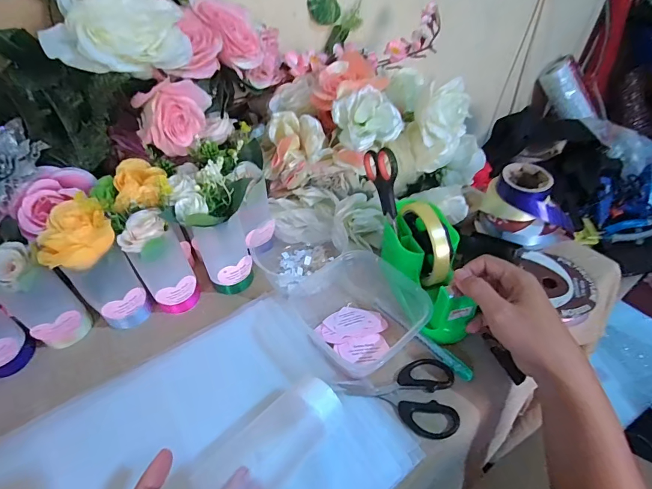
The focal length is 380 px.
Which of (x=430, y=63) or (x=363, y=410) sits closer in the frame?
(x=363, y=410)

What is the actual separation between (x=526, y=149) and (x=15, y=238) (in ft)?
2.930

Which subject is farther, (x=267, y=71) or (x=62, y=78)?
(x=267, y=71)

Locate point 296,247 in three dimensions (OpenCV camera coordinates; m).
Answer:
(-0.039, 0.004, 0.510)

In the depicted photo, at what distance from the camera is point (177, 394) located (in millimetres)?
375

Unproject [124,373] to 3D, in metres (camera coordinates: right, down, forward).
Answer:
(-0.209, 0.134, 0.396)

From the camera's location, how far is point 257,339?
41.4 cm

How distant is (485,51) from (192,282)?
943 millimetres

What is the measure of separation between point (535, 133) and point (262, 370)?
740 millimetres

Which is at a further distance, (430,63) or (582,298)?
(430,63)

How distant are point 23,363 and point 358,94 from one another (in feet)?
1.571

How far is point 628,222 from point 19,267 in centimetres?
107.3

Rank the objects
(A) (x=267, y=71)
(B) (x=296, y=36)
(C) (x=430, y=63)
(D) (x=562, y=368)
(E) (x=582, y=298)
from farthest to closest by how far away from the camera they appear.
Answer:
(C) (x=430, y=63), (B) (x=296, y=36), (A) (x=267, y=71), (E) (x=582, y=298), (D) (x=562, y=368)

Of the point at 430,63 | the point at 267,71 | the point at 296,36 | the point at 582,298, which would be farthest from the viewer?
the point at 430,63

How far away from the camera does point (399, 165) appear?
53.3 centimetres

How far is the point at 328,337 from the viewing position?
1.321 ft

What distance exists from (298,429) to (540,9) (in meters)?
1.175

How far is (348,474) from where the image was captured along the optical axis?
321 mm

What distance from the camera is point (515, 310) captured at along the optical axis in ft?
1.044

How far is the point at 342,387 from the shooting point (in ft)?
1.237

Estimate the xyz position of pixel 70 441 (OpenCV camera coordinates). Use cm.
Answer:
(-23.3, 18.0, 34.9)

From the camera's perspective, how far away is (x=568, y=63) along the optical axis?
118.4cm

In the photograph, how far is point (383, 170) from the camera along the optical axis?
415mm
